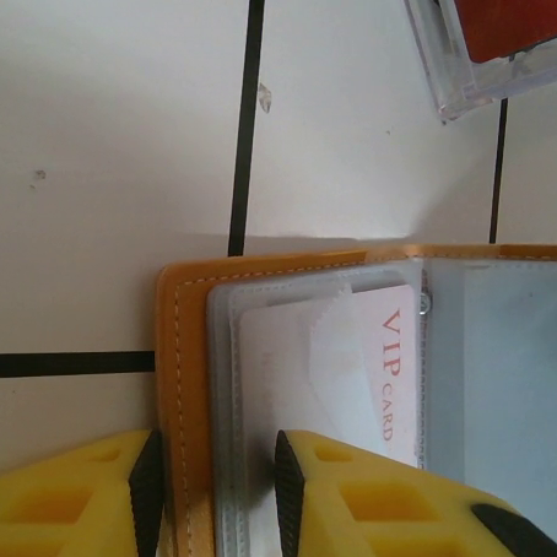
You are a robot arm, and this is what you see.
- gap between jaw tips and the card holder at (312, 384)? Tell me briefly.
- Something like 2.3 cm.
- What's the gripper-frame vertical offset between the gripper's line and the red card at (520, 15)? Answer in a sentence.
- You need 7.7 cm up.
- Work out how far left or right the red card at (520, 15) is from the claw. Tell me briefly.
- Maybe 7.5 cm right.
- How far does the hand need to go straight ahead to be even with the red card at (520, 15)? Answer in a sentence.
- I'd say 6.7 cm.
